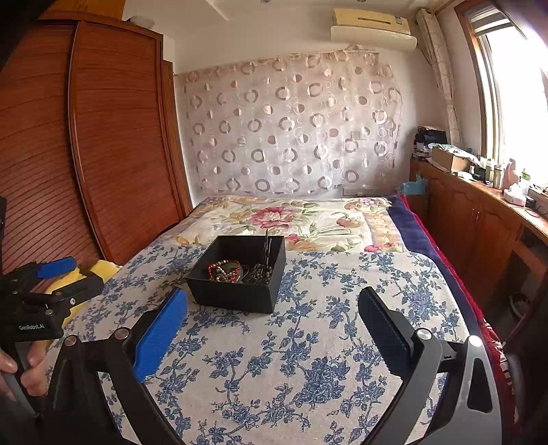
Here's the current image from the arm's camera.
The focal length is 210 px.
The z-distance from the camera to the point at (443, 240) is 1256 mm.
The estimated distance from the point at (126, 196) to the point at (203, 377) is 1074 mm.
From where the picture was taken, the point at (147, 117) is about 989 mm away.
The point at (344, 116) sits 1747 mm from the camera.
